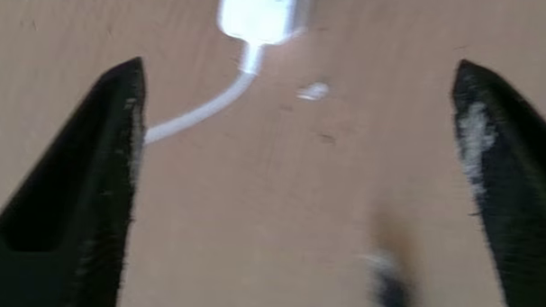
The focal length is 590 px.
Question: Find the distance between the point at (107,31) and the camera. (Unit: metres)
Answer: 0.305 m

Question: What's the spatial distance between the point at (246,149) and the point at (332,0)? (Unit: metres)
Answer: 0.082 m

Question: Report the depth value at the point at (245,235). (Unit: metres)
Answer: 0.280 m

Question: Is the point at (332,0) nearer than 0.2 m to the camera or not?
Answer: nope

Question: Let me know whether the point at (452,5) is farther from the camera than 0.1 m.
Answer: yep

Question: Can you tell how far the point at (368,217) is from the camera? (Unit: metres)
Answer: 0.267 m

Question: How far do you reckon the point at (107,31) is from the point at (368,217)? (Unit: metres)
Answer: 0.164 m

